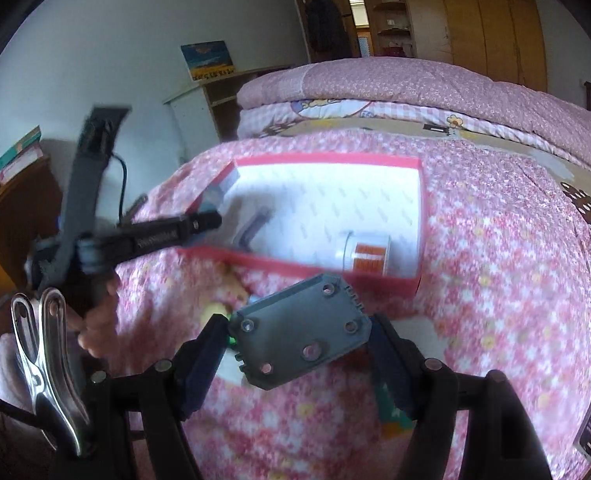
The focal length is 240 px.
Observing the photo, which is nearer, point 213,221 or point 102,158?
point 102,158

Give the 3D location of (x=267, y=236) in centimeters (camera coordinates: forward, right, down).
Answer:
(26.7, -3.1, -0.4)

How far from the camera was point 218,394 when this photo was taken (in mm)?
163

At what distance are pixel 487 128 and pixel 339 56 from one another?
8.822ft

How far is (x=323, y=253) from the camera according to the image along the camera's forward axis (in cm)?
23.3

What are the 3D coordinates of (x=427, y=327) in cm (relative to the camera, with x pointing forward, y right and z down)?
(15.1, 9.8, 6.4)

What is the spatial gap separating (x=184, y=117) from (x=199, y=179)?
3.901ft

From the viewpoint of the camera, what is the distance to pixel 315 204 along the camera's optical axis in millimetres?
285

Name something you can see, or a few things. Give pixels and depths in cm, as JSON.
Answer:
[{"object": "grey plastic plate", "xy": [303, 331], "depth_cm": 10.8}]

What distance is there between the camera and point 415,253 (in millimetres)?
206

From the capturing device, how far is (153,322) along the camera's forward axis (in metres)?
0.230

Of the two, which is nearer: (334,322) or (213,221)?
(334,322)

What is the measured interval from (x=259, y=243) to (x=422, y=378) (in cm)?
22.1

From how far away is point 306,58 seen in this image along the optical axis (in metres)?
2.611

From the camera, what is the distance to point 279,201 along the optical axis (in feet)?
1.002

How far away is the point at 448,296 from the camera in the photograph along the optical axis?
17.2cm

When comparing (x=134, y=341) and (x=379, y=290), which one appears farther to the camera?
(x=134, y=341)

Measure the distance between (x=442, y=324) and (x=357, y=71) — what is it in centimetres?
75.2
